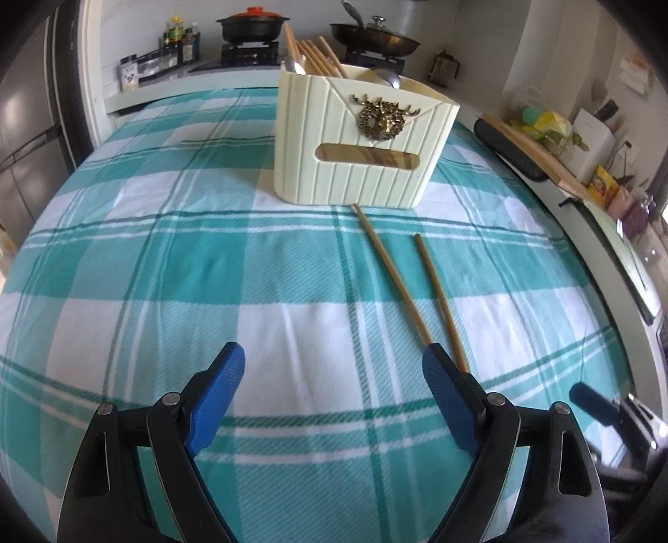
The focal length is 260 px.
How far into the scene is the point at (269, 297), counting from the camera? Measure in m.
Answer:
0.174 metres
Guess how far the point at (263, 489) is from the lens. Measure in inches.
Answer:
3.9 inches
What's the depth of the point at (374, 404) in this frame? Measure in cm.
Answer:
14.0 centimetres
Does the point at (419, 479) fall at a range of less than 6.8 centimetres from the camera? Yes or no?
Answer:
no
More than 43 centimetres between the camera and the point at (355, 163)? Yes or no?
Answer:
no
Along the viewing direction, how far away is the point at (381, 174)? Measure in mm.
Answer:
223 millimetres
